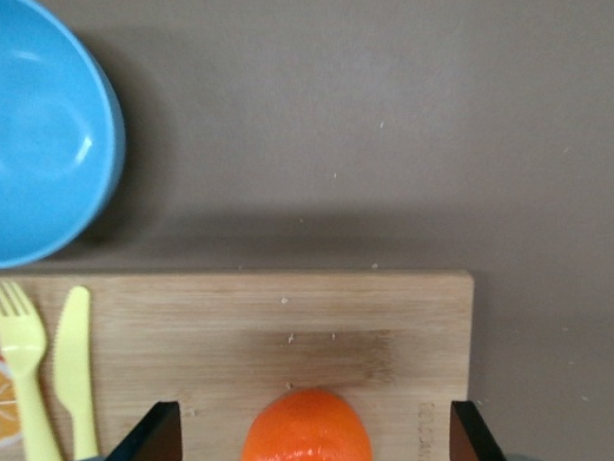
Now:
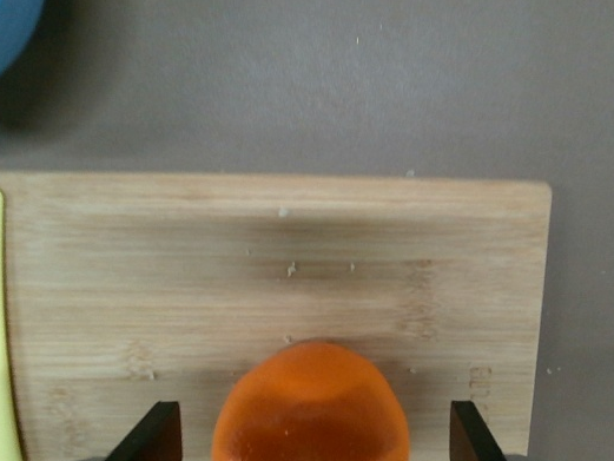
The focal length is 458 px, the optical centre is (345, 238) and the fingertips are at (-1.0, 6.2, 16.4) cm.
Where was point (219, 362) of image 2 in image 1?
[241, 403]
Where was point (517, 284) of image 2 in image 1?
[451, 345]
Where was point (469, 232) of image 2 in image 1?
[415, 311]
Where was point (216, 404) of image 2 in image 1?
[240, 432]
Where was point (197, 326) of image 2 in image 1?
[225, 378]
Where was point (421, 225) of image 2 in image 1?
[381, 307]
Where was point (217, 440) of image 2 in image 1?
[244, 458]
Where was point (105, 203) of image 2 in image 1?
[160, 296]
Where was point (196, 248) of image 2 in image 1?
[223, 325]
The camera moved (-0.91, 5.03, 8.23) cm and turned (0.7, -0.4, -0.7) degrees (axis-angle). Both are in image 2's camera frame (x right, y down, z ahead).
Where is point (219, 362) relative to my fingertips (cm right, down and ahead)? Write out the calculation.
In image 1: (241, 403)
Lens distortion: small
Without the rotation = (241, 403) rotated by (-0.7, 0.4, 0.7) degrees = (242, 408)
Parallax in y = 408 - 362 = 46 px
Pixels from centre = 408 - 238 = 170 px
Depth = (focal length × move down - pixels from centre × move ahead) / parallax = (458 × 5.03 - 170 × 8.23) / 46 = (2303.74 - 1399.1) / 46 = 904.64 / 46 = 19.7 cm
Right of the camera = (x - centre x) × depth / focal length = (219 - 345) × 19.7 / 458 = -5.4 cm
Down from the camera = (y - centre y) × depth / focal length = (362 - 238) × 19.7 / 458 = 5.3 cm
From the fingertips = (right, down, depth) - fingertips = (-5.4, 5.3, 19.7) - (-1.0, 6.2, 16.4) = (-4.4, -0.9, 3.3) cm
Between the fingers? no
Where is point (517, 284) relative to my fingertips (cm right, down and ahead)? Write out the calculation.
In image 1: (451, 345)
Lens distortion: small
Without the rotation = (451, 345) rotated by (-0.7, 0.4, 0.7) degrees = (453, 352)
Parallax in y = 352 - 284 = 68 px
Pixels from centre = 352 - 238 = 114 px
Depth = (focal length × move down - pixels from centre × move ahead) / parallax = (458 × 5.03 - 114 × 8.23) / 68 = (2303.74 - 938.22) / 68 = 1365.52 / 68 = 20.1 cm
Right of the camera = (x - centre x) × depth / focal length = (517 - 345) × 20.1 / 458 = 7.5 cm
Down from the camera = (y - centre y) × depth / focal length = (284 - 238) × 20.1 / 458 = 2.0 cm
From the fingertips = (right, down, depth) - fingertips = (7.5, 2.0, 20.1) - (-1.0, 6.2, 16.4) = (8.5, -4.2, 3.7) cm
Between the fingers? no
